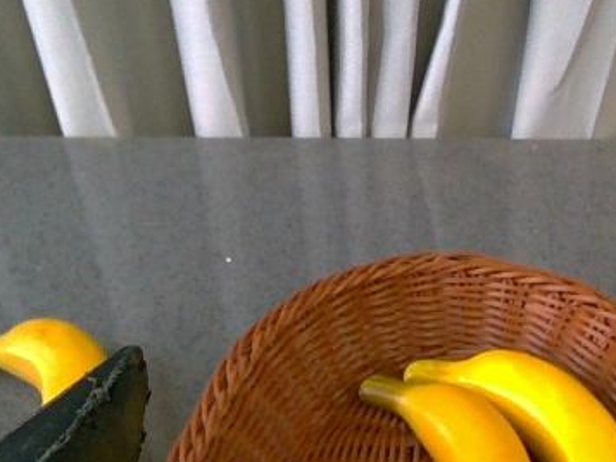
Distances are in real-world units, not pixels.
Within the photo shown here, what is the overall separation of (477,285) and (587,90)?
1.018 feet

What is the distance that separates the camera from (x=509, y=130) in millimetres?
675

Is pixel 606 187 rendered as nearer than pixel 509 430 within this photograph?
No

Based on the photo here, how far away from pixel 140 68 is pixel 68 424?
2.153 feet

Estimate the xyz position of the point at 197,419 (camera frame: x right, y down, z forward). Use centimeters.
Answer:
(-4.9, 8.4, 31.4)

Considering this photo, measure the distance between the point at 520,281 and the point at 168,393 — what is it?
8.42 inches

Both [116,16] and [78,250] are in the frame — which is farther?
[116,16]

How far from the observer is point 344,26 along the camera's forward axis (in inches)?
23.79

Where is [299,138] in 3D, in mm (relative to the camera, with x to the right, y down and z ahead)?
(-7, -92, 685)

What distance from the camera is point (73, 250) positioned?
1.779ft

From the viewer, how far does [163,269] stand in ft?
1.694

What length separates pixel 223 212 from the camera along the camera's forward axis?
1.896 feet

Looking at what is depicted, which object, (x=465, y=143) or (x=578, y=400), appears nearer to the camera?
(x=578, y=400)

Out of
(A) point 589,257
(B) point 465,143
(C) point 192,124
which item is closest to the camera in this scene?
(A) point 589,257

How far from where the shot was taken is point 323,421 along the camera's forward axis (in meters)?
0.370

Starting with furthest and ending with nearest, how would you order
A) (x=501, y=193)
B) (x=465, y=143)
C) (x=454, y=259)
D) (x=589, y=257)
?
(x=465, y=143) → (x=501, y=193) → (x=589, y=257) → (x=454, y=259)

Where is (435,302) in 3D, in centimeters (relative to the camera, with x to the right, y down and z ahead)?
(7.4, 4.1, 39.3)

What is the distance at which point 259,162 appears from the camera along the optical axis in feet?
2.124

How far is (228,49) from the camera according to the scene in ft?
2.118

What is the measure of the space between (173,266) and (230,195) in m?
0.103

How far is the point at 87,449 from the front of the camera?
8.3 centimetres

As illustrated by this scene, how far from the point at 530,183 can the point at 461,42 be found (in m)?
0.142

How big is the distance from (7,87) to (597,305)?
0.624 meters
